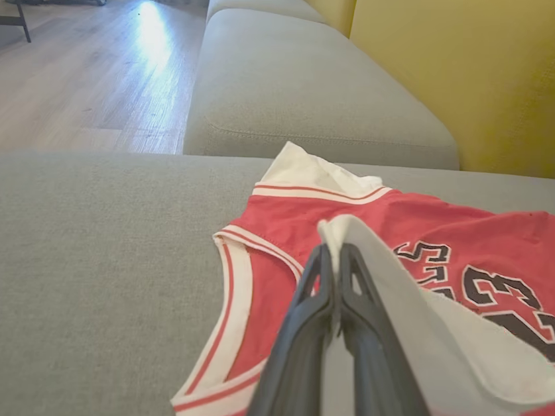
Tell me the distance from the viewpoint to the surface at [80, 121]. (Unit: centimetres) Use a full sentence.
From the lens, the surface at [80, 121] is about 125.3cm away.
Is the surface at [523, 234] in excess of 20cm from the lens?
yes
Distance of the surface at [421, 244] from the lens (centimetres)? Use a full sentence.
The surface at [421, 244] appears at a camera distance of 28.7cm.
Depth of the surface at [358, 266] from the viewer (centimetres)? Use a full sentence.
The distance between the lens and the surface at [358, 266] is 9.0cm.
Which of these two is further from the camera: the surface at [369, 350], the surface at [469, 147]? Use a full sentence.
Given the surface at [369, 350] and the surface at [469, 147], the farther one from the lens is the surface at [469, 147].
